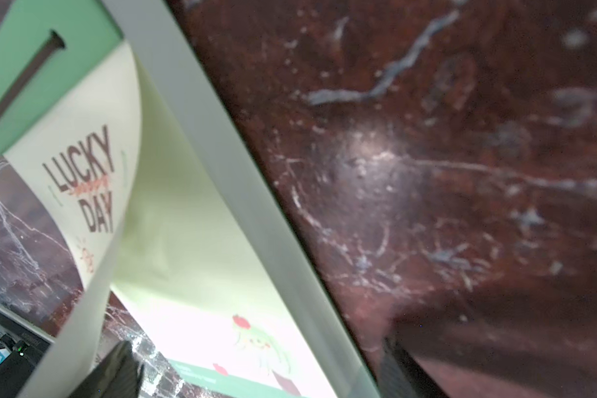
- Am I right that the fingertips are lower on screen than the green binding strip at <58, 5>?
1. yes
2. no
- 1
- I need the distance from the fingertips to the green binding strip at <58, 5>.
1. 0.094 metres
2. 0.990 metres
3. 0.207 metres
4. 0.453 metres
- 1
